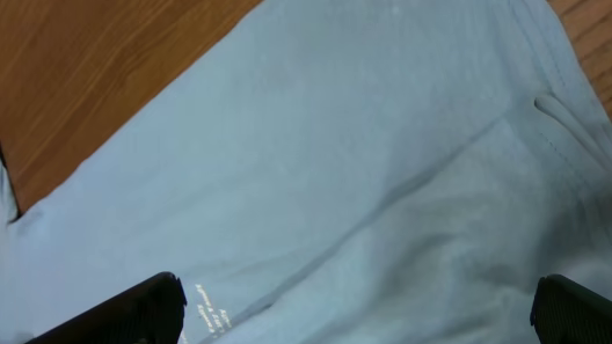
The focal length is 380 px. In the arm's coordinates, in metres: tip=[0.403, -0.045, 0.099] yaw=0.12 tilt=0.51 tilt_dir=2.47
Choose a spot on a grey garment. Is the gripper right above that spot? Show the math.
Grey garment: pixel (373, 169)
Where the gripper would land: (435, 209)
Error right in the image ≈ -0.034 m
Error up in the image ≈ 0.019 m
Image right, in the arm's axes = (cos(yaw), sin(yaw)) = (cos(0.12), sin(0.12)) = (0.993, 0.120)
Image up, in the arm's axes = (-sin(yaw), cos(yaw)) = (-0.120, 0.993)
Move = error right · image right + error up · image up = -0.034 · (0.993, 0.120) + 0.019 · (-0.120, 0.993) = (-0.036, 0.015) m
Target = tip + move = (0.403, -0.045) + (-0.036, 0.015) = (0.367, -0.030) m
Length of the move = √((-0.036)² + 0.015²) = 0.039 m
Lined up (within 0.02 m)? 0.039 ≥ 0.02, so no
